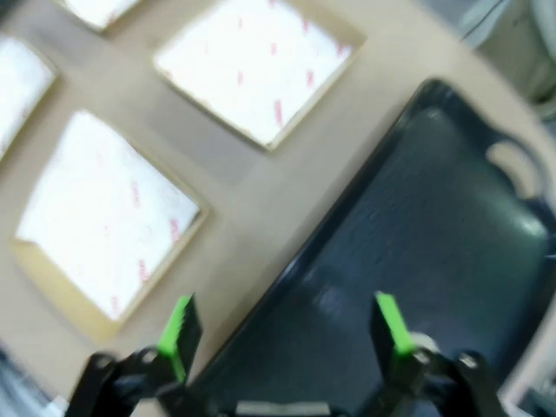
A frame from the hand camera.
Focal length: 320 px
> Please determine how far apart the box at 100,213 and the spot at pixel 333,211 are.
7.6 inches
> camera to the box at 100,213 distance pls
9.3 inches
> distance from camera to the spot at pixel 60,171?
9.1 inches
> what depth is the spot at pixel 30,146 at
9.1 inches
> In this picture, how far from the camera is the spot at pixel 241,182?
9.9 inches
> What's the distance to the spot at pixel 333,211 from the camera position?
9.2 inches
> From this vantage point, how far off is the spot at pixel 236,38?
10.1 inches
